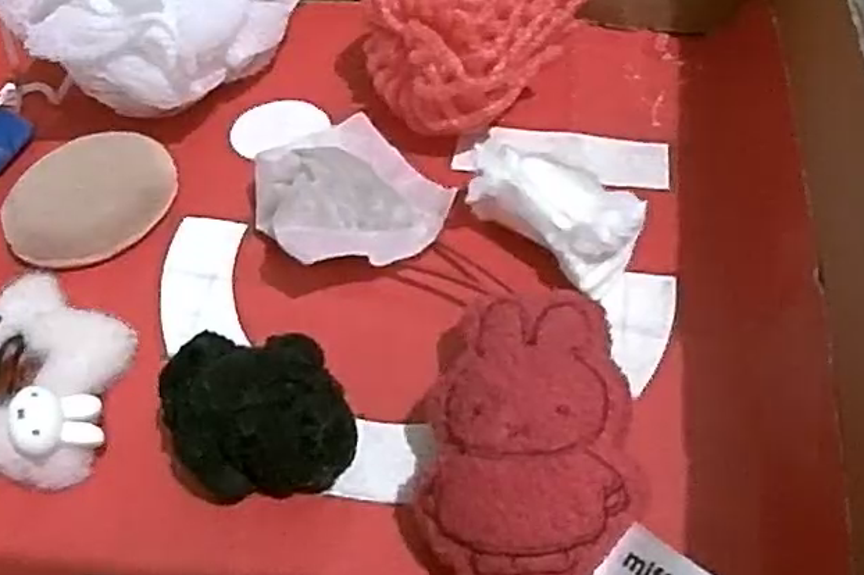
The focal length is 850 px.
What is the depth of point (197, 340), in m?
0.182
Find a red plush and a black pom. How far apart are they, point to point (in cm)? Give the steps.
Red plush: at (535, 488), depth ≈ 15.5 cm
Black pom: at (257, 418), depth ≈ 16.6 cm
Gap across the image ≈ 5.6 cm
Depth gap = 16.6 − 15.5 = 1.1 cm
Straight-line distance = √(gap across the image² + depth gap²) = √(5.6² + 1.1²) = 5.7 cm
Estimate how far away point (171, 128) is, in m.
0.256
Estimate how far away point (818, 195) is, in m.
0.193
